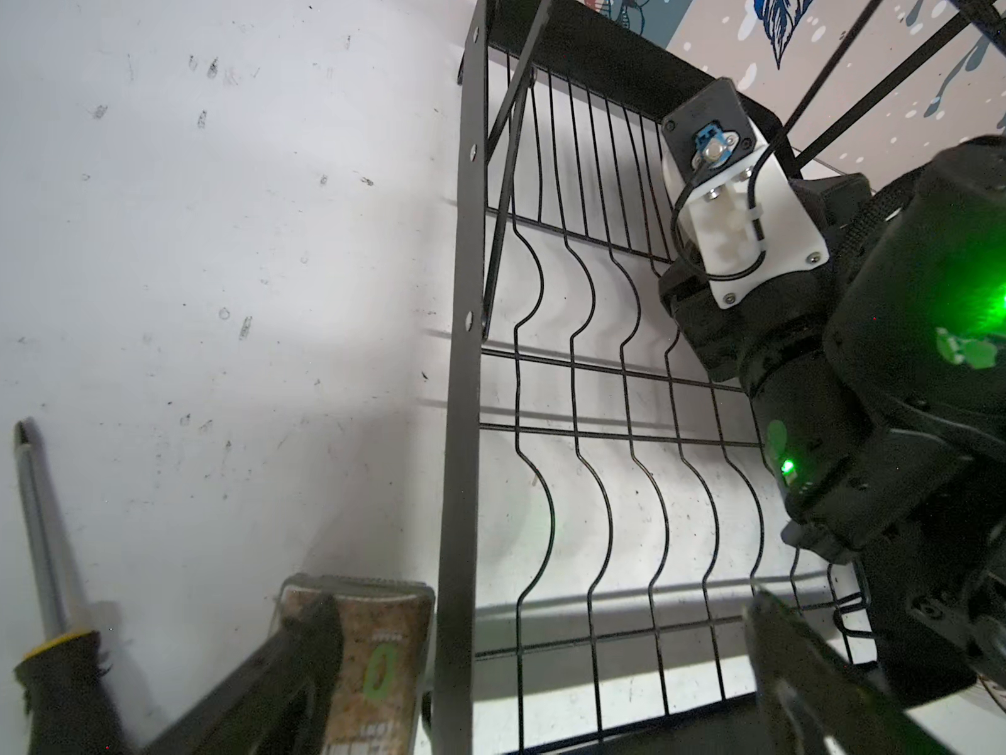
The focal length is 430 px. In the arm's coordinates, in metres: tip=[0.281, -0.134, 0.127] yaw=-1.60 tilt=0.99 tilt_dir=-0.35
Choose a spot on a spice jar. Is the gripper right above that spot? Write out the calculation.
Spice jar: pixel (378, 667)
Where the gripper would land: (426, 603)
Gap right in the picture ≈ -0.024 m
Gap up in the picture ≈ -0.017 m
Picture right, in the arm's axes = (cos(yaw), sin(yaw)) = (cos(-1.60), sin(-1.60)) = (-0.029, -1.000)
Picture up, in the arm's axes = (-sin(yaw), cos(yaw)) = (1.000, -0.029)
Move = gap right × picture right + gap up × picture up = -0.024 × (-0.029, -1.000) + (-0.017) × (1.000, -0.029) = (-0.016, 0.024) m
New position = tip + move = (0.281, -0.134) + (-0.016, 0.024) = (0.265, -0.110) m
Distance to move = √((-0.016)² + 0.024²) = 0.029 m
Lined up (within 0.02 m)? 0.029 ≥ 0.02, so no
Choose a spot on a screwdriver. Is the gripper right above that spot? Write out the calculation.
Screwdriver: pixel (48, 555)
Where the gripper would land: (426, 603)
Gap right in the picture ≈ -0.129 m
Gap up in the picture ≈ 0.015 m
Picture right, in the arm's axes = (cos(yaw), sin(yaw)) = (cos(-1.60), sin(-1.60)) = (-0.029, -1.000)
Picture up, in the arm's axes = (-sin(yaw), cos(yaw)) = (1.000, -0.029)
Move = gap right × picture right + gap up × picture up = -0.129 × (-0.029, -1.000) + 0.015 × (1.000, -0.029) = (0.019, 0.129) m
New position = tip + move = (0.281, -0.134) + (0.019, 0.129) = (0.300, -0.005) m
Distance to move = √(0.019² + 0.129²) = 0.130 m
Lined up (within 0.02 m)? 0.130 ≥ 0.02, so no
